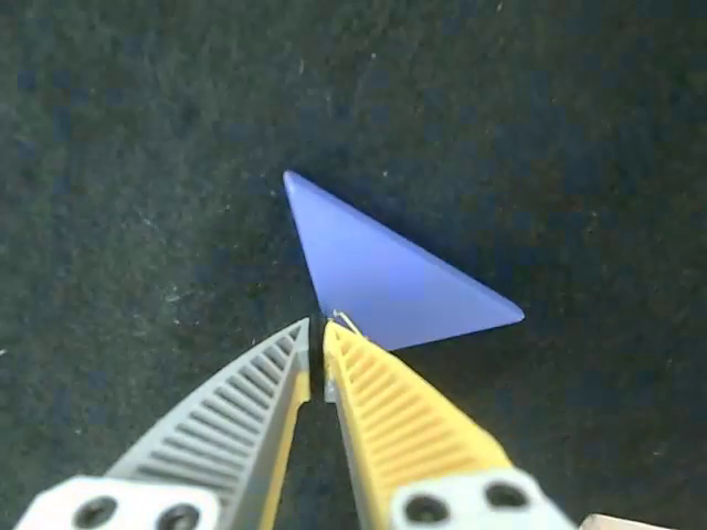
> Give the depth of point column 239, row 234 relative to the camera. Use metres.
Roughly 0.118 m from the viewpoint.
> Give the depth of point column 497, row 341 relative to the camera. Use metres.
Roughly 0.130 m from the viewpoint.
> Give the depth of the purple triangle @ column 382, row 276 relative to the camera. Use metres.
Roughly 0.113 m from the viewpoint.
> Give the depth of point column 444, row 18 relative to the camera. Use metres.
Roughly 0.104 m from the viewpoint.
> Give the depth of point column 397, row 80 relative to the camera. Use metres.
Roughly 0.108 m from the viewpoint.
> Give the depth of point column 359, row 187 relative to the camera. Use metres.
Roughly 0.115 m from the viewpoint.
